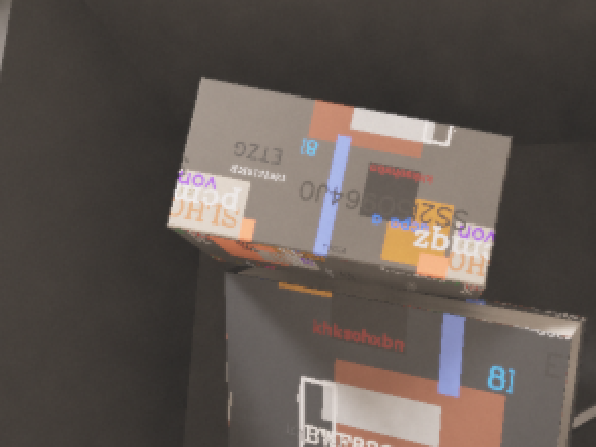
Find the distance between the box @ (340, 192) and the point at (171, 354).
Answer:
22.2 cm.
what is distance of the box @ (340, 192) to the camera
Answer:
31.9 cm.
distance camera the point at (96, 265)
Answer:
42.3 cm.
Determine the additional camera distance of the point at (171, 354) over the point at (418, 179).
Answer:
18.5 cm.
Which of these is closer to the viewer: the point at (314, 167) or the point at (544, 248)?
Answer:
The point at (314, 167).
